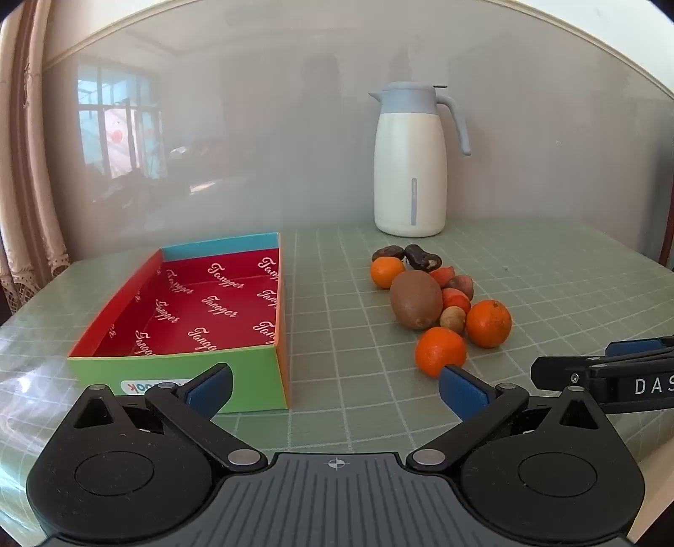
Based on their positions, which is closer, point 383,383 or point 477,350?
point 383,383

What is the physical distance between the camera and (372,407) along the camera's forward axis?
205 millimetres

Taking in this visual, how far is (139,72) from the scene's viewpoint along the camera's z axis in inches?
16.97

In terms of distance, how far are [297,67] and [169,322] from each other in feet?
1.618

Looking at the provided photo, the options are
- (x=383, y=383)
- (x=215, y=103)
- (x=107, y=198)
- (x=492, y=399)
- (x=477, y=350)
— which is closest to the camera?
(x=492, y=399)

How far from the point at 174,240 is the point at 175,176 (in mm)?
136

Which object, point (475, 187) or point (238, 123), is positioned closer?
point (238, 123)

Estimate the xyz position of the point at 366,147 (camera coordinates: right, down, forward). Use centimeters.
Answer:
(5.5, -27.1, 55.6)

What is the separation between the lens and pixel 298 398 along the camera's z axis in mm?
216

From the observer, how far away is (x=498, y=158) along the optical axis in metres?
0.570

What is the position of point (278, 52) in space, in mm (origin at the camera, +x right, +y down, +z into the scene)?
(-109, -443, 458)

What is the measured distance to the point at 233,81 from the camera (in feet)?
1.560

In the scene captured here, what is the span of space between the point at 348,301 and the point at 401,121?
1.002ft

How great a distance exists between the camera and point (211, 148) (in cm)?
52.8

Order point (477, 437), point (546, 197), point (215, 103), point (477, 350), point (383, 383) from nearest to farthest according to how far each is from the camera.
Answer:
point (477, 437), point (383, 383), point (477, 350), point (215, 103), point (546, 197)

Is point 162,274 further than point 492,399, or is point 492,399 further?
point 162,274

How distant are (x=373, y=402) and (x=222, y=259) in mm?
274

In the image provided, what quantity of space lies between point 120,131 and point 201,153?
20.8cm

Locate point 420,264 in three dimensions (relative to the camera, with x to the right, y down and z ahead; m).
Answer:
(0.100, -0.031, 0.370)

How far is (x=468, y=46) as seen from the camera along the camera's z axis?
0.459m

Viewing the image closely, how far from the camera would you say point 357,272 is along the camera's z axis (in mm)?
404

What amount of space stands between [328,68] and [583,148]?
0.651 meters

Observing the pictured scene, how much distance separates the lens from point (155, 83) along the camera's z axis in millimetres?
450
